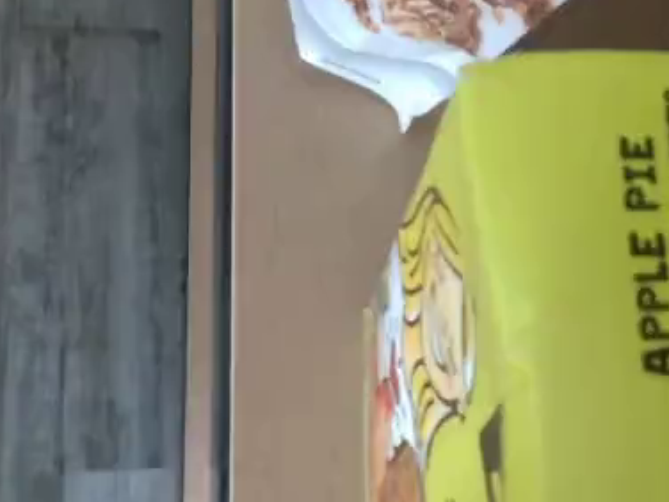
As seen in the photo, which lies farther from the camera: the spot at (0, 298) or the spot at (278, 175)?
The spot at (0, 298) is farther.

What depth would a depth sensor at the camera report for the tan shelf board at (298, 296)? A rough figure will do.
11 inches from the camera.

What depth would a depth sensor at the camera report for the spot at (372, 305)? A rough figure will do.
The camera is 10 inches from the spot at (372, 305).

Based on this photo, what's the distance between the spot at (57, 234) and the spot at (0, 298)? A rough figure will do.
Close to 3 inches.

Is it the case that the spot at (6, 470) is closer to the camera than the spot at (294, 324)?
no

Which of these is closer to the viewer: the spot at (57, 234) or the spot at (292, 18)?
The spot at (292, 18) is nearer the lens.

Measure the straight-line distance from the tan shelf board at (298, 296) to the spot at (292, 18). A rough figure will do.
About 3 inches.

